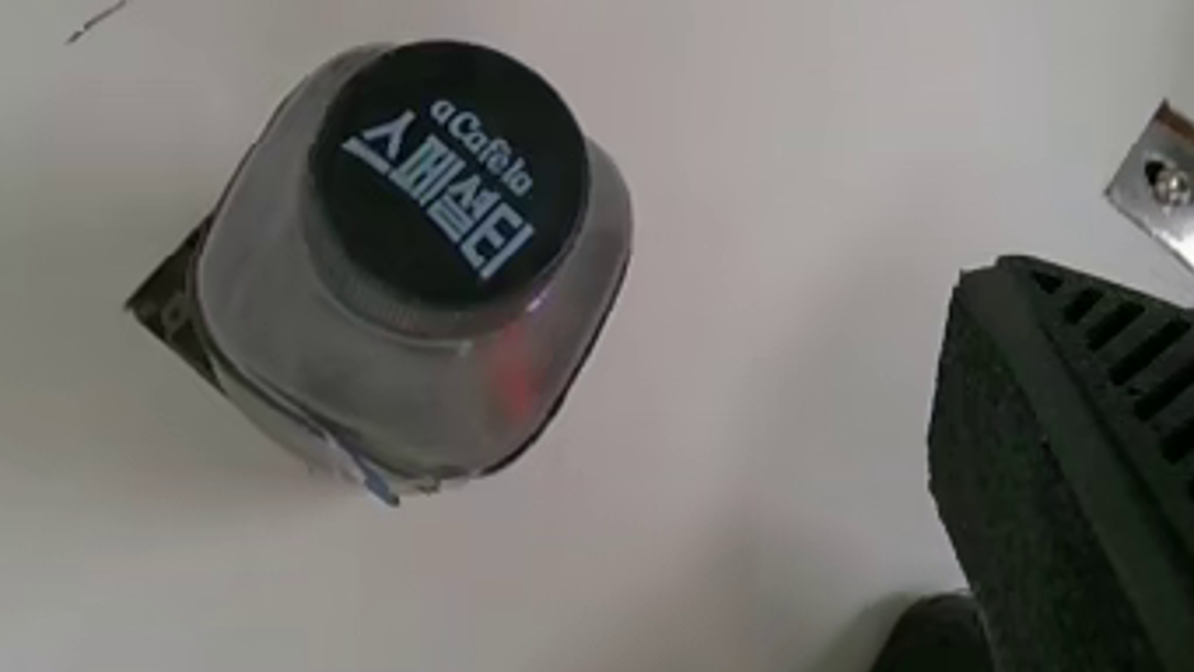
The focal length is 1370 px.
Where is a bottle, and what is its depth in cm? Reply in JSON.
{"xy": [418, 236], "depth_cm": 18.2}
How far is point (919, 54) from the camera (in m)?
0.390
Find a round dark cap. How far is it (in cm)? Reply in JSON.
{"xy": [449, 155], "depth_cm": 18.5}
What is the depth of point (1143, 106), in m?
0.400
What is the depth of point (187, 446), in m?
0.326
